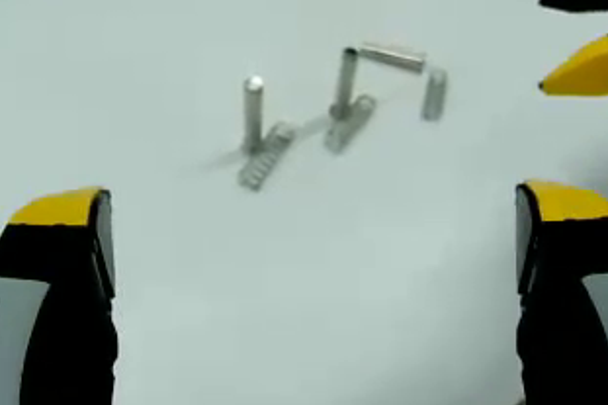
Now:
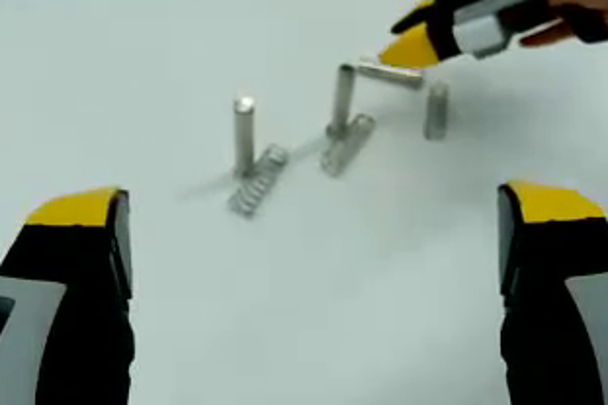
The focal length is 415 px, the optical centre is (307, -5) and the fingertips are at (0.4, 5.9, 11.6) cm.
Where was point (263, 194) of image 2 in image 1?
[269, 169]
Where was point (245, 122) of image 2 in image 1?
[254, 100]
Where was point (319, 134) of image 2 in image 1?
[323, 113]
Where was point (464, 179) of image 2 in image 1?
[461, 160]
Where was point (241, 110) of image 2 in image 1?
[251, 88]
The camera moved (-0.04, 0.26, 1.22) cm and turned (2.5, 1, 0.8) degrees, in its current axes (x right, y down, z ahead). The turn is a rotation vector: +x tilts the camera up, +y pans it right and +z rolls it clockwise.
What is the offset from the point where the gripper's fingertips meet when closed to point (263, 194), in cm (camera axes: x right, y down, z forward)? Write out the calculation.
Same point in image 1: (269, 169)
Lens distortion: too large to triangulate
Depth: about 23.1 cm
Right of the camera: about -2.7 cm
Down from the camera: about 12.1 cm
From the fingertips = (right, down, depth) - fingertips = (-2.7, 12.1, 23.1) - (0.4, 5.9, 11.6) = (-3.1, 6.2, 11.5) cm
Between the fingers? no
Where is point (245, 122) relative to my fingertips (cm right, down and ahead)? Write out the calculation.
Same point in image 1: (254, 100)
Lens distortion: small
Without the rotation = (254, 100) rotated by (-2.5, -1, -0.8) degrees = (248, 121)
Disparity in x = 248 - 245 = 3 px, too small to triangulate
Depth: about 22.2 cm
Right of the camera: about -3.4 cm
Down from the camera: about 7.0 cm
From the fingertips = (right, down, depth) - fingertips = (-3.4, 7.0, 22.2) - (0.4, 5.9, 11.6) = (-3.8, 1.1, 10.6) cm
Between the fingers? no
